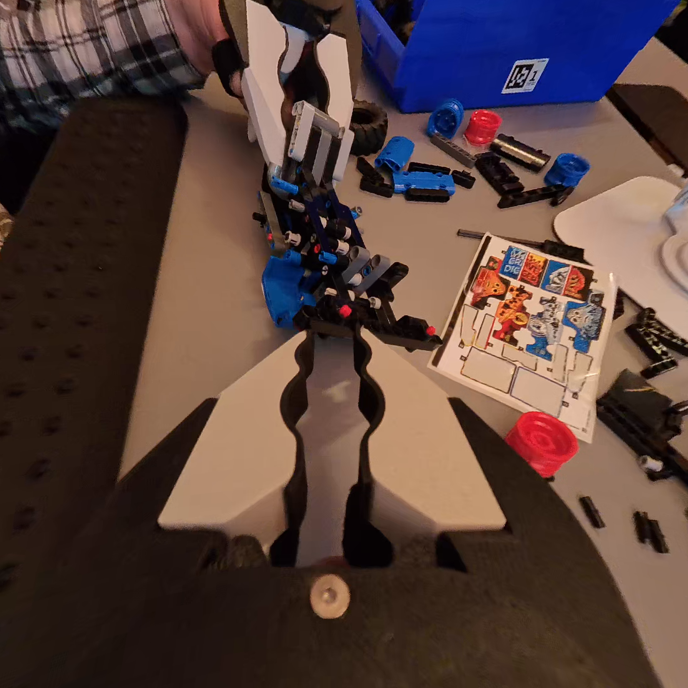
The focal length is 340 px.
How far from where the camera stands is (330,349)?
22.7cm

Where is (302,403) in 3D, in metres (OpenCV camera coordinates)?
(-0.013, 0.019, 0.104)

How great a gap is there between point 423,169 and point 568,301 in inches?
6.94

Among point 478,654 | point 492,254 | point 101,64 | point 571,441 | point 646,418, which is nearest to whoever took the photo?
point 478,654

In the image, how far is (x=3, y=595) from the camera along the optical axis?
0.13m

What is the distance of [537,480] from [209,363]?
7.53 inches

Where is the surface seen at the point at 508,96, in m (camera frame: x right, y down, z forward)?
(0.184, -0.278, 0.404)

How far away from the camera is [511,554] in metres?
0.06

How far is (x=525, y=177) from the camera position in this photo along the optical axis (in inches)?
13.74

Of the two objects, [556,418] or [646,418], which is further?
[646,418]

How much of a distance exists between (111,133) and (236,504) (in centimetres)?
35.8

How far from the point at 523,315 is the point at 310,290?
162mm

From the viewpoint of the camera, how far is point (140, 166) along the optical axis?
0.901 ft

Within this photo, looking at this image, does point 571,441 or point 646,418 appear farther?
point 646,418

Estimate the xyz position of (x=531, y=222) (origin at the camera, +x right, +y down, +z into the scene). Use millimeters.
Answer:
(167, -108, 314)

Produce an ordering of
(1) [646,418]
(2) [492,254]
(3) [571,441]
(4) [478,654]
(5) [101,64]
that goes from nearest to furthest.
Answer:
(4) [478,654] → (3) [571,441] → (1) [646,418] → (2) [492,254] → (5) [101,64]

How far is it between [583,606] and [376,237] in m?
0.27

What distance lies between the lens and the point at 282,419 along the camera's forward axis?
0.09 m

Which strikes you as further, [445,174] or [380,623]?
[445,174]

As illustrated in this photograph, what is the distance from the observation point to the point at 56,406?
0.17m

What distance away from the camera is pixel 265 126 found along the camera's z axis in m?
0.22

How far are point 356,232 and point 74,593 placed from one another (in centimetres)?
19.7

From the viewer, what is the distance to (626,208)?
12.94 inches
